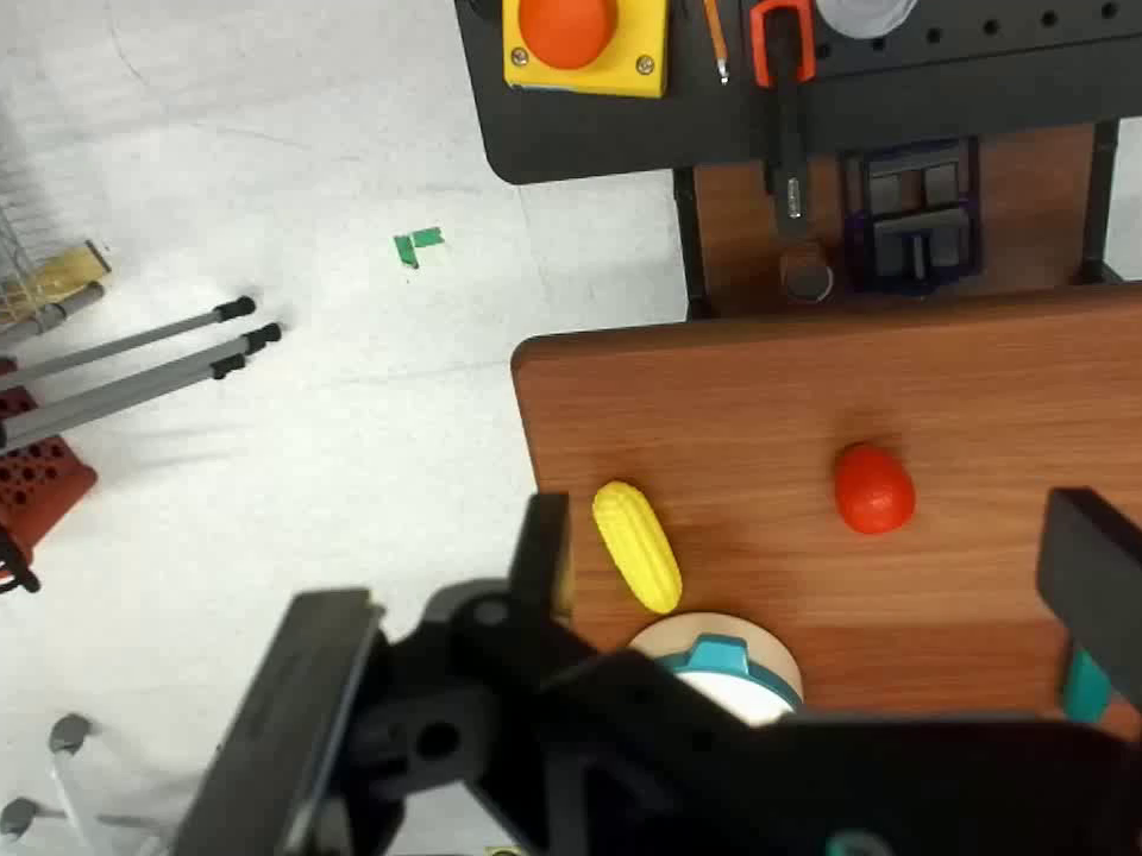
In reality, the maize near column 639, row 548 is 0.034 m wide.
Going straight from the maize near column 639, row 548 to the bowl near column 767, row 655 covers 0.109 m.
